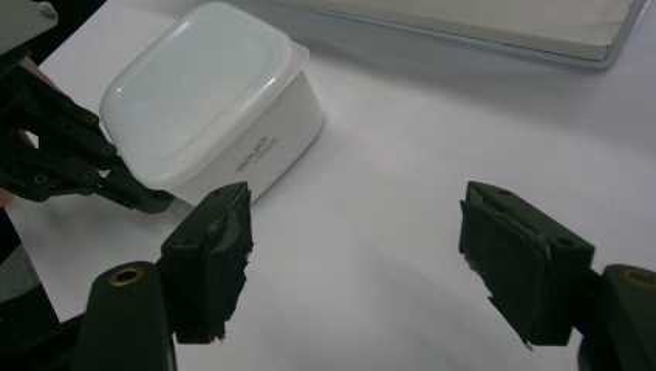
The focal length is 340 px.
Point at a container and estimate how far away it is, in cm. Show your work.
Pixel: (212, 115)
Endpoints: (142, 182), (287, 37)
Span in the image = √((287 - 142)² + (182 - 37)²) = 205 px
Real span ≈ 10.8 cm
Depth = focal length × real span / span in the image = 340 × 10.8 / 205 = 17.9 cm
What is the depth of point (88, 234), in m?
0.27
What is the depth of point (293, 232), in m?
0.20
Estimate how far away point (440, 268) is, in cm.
16.5
